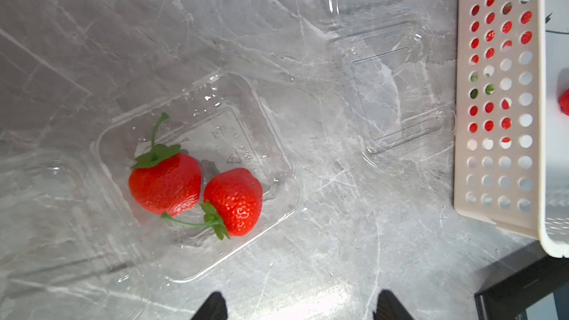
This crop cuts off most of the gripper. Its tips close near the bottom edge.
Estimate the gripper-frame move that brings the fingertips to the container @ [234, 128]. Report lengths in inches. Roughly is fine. 2 inches left, 0 inches up, 5 inches forward
